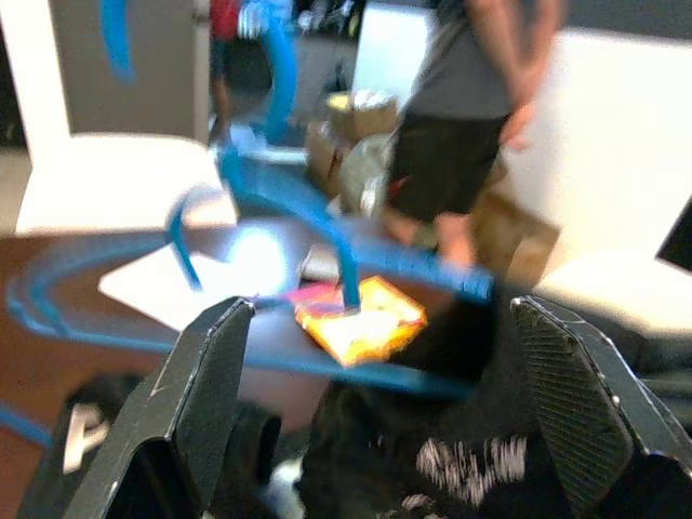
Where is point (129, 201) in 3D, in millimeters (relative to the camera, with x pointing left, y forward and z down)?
(355, 707, -94)

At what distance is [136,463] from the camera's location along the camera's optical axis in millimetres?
64

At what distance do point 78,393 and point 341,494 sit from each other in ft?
0.601

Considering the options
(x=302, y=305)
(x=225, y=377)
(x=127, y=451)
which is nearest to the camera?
(x=127, y=451)

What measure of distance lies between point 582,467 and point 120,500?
77 millimetres

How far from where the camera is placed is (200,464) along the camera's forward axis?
7.6 cm

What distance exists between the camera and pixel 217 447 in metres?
0.084

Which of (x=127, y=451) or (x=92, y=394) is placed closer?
(x=127, y=451)

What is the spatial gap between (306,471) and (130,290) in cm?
29.3

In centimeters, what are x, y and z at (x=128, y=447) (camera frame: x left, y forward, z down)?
(3.3, 6.5, 2.8)

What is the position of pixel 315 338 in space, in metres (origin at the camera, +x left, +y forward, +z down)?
(0.032, 0.430, 0.078)

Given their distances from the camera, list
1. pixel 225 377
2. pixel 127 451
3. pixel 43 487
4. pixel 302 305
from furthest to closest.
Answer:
pixel 302 305, pixel 43 487, pixel 225 377, pixel 127 451

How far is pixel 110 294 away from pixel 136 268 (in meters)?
0.055

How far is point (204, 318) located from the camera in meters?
0.094

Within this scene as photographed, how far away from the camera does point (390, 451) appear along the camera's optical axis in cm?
28.2

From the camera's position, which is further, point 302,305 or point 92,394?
point 302,305

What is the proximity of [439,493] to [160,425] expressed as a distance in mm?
228

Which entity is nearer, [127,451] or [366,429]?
[127,451]

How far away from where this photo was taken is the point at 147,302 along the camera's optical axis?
44.5 cm

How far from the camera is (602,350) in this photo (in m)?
0.083

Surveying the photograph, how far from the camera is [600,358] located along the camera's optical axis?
0.265 ft

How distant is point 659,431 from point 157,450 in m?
0.078

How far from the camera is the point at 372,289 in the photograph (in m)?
0.502
